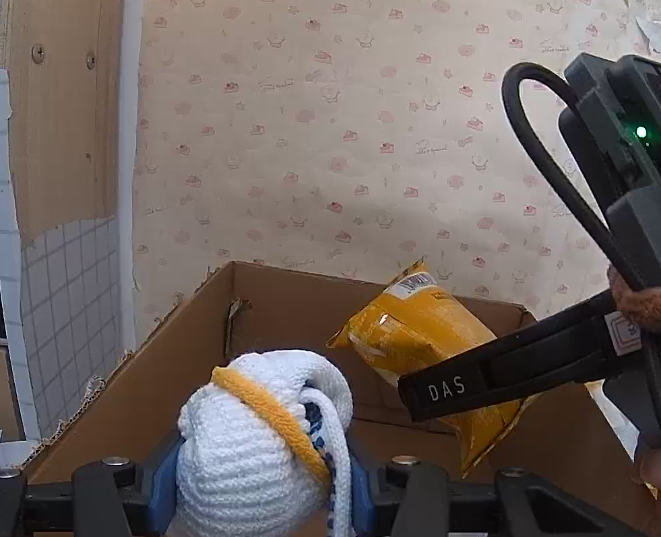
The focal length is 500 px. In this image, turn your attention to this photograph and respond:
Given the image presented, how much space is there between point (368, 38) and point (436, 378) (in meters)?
0.241

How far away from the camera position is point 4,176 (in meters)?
0.199

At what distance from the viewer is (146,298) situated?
14.33 inches

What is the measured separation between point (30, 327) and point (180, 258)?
0.139m

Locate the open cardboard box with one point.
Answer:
(160, 362)

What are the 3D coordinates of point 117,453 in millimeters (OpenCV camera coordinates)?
(-84, 73, 178)

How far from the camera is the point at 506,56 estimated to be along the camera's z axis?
12.30 inches

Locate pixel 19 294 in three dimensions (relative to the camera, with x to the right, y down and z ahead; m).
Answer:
(-0.154, 0.010, 0.216)

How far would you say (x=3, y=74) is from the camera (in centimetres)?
18.4

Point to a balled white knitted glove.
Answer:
(250, 473)

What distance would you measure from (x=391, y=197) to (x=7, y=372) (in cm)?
27.9

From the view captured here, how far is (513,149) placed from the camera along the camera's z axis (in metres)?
0.328

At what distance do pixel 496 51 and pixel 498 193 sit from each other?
3.92 inches

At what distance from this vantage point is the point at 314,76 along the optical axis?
0.317 m

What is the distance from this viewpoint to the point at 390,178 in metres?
0.335

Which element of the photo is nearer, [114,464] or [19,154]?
[114,464]

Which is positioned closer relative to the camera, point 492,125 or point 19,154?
point 19,154

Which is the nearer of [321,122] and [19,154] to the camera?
[19,154]

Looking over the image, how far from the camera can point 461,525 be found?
88mm
